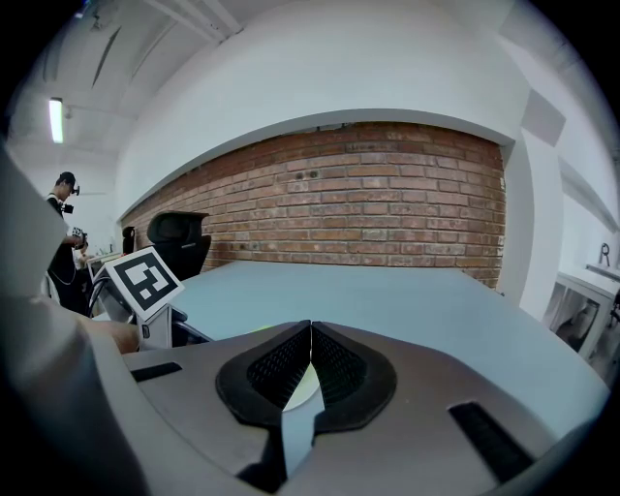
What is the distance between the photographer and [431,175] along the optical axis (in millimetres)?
492

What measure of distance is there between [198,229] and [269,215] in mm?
363

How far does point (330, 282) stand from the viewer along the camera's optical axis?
0.495 m

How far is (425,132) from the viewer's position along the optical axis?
45.4cm

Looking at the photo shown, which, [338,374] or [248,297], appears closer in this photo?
[338,374]

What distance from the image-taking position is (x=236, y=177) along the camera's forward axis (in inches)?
29.05

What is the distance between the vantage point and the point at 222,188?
30.56 inches

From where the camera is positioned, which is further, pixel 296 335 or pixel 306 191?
pixel 306 191

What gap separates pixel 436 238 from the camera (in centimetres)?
53.2

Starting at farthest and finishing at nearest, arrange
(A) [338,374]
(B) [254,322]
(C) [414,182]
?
(C) [414,182] → (B) [254,322] → (A) [338,374]

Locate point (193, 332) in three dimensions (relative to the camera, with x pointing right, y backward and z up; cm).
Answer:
(-13.2, -12.2, -9.4)

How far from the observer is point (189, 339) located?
0.117m

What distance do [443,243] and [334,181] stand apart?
1.863ft

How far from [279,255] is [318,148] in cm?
55.8

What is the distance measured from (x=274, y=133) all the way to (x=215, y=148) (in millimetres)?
346

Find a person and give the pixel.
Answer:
(63, 223)

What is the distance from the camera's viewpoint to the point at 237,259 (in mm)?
828

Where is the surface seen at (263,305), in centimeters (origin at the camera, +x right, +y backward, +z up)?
(-12.7, -35.9, -15.1)
